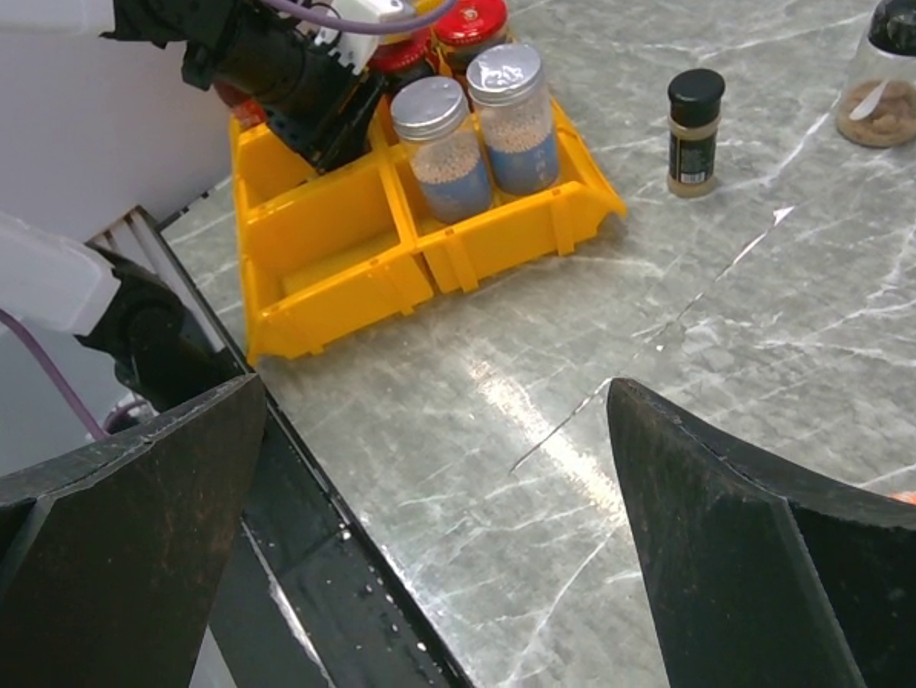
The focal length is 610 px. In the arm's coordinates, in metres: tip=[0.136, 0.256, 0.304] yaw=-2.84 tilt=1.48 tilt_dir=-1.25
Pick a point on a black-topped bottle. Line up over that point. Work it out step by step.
Black-topped bottle: pixel (695, 92)
Where the gripper would land: (579, 599)
Gap right in the image: about 0.137 m
Gap up in the image: about 0.324 m
Image right, in the arm's axes = (cos(yaw), sin(yaw)) = (cos(-2.84), sin(-2.84)) = (-0.955, -0.297)
Image up, in the arm's axes = (-sin(yaw), cos(yaw)) = (0.297, -0.955)
Move = gap right * image right + gap up * image up = 0.137 * (-0.955, -0.297) + 0.324 * (0.297, -0.955) = (-0.035, -0.350) m
Target = tip + move = (0.136, 0.256) + (-0.035, -0.350) = (0.101, -0.094) m
Length of the move = sqrt((-0.035)^2 + (-0.350)^2) = 0.352 m
Lined up before moving (within 0.02 m)? 0.352 >= 0.02, so no
